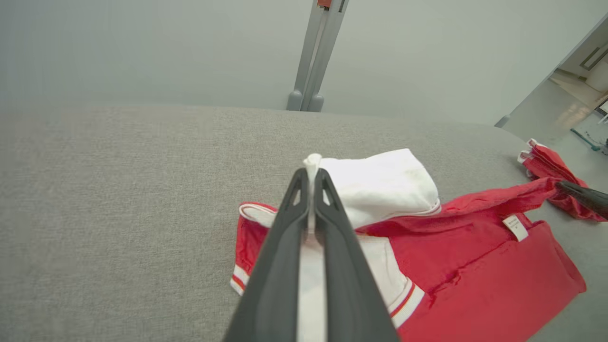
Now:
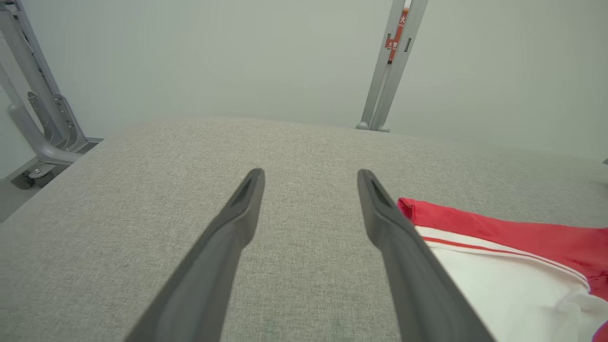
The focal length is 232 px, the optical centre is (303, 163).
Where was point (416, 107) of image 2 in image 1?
[349, 73]
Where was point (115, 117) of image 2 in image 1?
out of view
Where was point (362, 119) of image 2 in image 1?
[295, 87]
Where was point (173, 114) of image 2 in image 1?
[45, 87]
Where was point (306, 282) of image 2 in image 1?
out of view
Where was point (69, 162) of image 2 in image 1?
out of view
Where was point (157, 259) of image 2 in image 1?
out of view
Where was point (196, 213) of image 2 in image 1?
[85, 288]
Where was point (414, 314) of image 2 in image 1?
on the gripper
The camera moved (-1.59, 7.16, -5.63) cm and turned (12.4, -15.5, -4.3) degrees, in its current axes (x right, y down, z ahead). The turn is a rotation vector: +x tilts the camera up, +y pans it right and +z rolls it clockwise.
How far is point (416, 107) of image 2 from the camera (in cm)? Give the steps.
Same point in image 1: (349, 73)
Lens distortion: small
With the camera's turn undone = (349, 73) rotated by (-12.4, 15.5, 4.3) degrees = (420, 128)
Disparity in y = 128 - 107 = 21 px
Pixels from centre = 128 - 163 = -35 px
Depth = (focal length * move down - pixels from centre * move ahead) / disparity = (232 * 7.16 - (-35) * (-5.63)) / 21 = (1661.12 - 197.05) / 21 = 1464.07 / 21 = 69.7 cm
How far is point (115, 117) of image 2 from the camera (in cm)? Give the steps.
Same point in image 1: out of view, so can't triangulate
Depth by eye ≈ 75.6 cm
